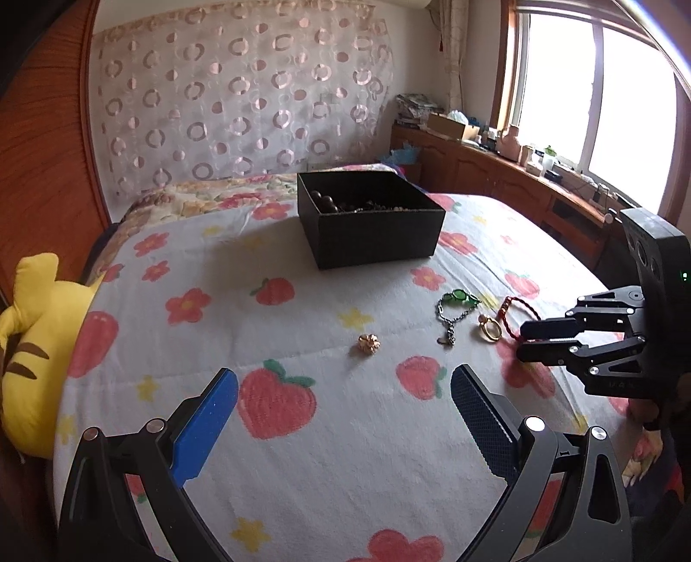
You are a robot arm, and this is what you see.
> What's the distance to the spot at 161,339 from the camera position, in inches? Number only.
6.7
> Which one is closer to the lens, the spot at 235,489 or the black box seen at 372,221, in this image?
spot at 235,489
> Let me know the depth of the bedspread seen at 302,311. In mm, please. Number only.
207
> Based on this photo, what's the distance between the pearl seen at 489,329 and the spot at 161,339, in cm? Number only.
27.1
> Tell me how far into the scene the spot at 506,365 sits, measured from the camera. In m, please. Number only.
0.176
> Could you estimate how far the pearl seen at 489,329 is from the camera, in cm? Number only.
20.3
